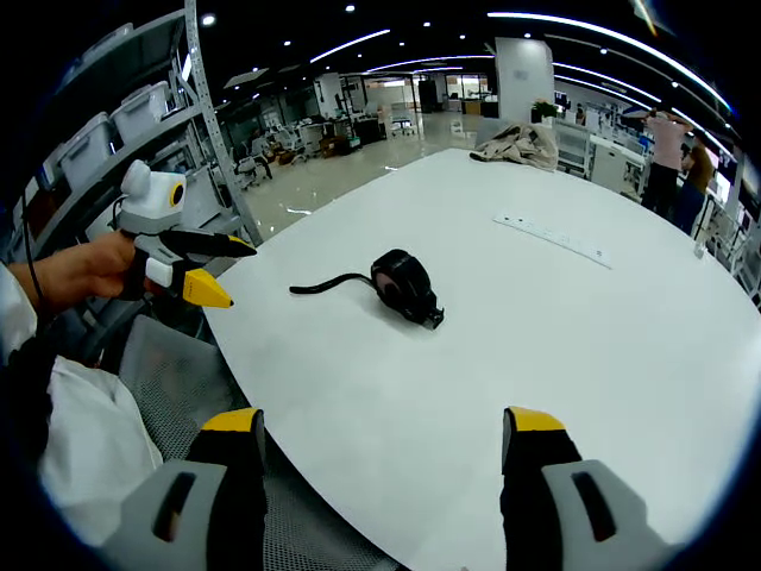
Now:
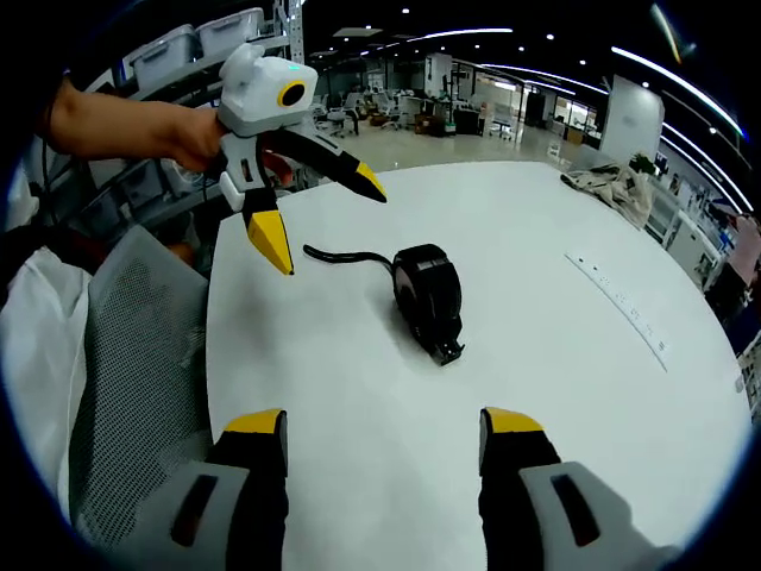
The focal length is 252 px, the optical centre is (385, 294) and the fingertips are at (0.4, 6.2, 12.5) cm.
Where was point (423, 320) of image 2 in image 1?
[409, 302]
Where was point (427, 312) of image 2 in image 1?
[410, 294]
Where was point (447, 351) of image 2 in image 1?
[434, 317]
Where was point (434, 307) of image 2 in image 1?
[414, 289]
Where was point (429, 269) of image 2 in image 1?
[401, 265]
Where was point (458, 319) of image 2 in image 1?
[431, 293]
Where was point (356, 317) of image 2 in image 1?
[355, 322]
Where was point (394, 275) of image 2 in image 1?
[374, 281]
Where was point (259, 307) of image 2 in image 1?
[274, 345]
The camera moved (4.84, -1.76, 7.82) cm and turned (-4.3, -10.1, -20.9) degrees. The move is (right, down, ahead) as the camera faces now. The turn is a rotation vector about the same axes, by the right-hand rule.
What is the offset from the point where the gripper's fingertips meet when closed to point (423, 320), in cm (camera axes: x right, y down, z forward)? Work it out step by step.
Match in image 1: (409, 302)
Lens distortion: small
Without the rotation = (409, 302) rotated by (4.3, 10.1, 20.9) degrees = (453, 300)
Parallax in x = 453 − 423 = 30 px
Pixels from centre = 453 − 385 = 68 px
Depth = (focal length × move right − pixels from centre × move ahead) / parallax = (252 × 4.84 − 68 × 7.82) / 30 = (1219.68 − 531.76) / 30 = 687.92 / 30 = 22.9 cm
Right of the camera ≈ 3.6 cm
Down from the camera ≈ 2.4 cm
Offset = (right, down, depth) − fingertips = (3.6, 2.4, 22.9) − (0.4, 6.2, 12.5) = (3.2, -3.8, 10.4) cm
Between the fingers? no
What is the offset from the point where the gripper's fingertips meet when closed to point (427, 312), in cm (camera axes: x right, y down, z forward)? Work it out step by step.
Match in image 1: (410, 294)
Lens distortion: small
Without the rotation = (410, 294) rotated by (4.3, 10.1, 20.9) degrees = (457, 293)
Parallax in x = 457 − 427 = 30 px
Pixels from centre = 457 − 385 = 72 px
Depth = (focal length × move right − pixels from centre × move ahead) / parallax = (252 × 4.84 − 72 × 7.82) / 30 = (1219.68 − 563.04) / 30 = 656.64 / 30 = 21.9 cm
Right of the camera = (x − centre x) × depth / focal length = (427 − 385) × 21.9 / 252 = 3.6 cm
Down from the camera = (y − centre y) × depth / focal length = (312 − 294) × 21.9 / 252 = 1.6 cm
Offset = (right, down, depth) − fingertips = (3.6, 1.6, 21.9) − (0.4, 6.2, 12.5) = (3.2, -4.6, 9.4) cm
Between the fingers? no
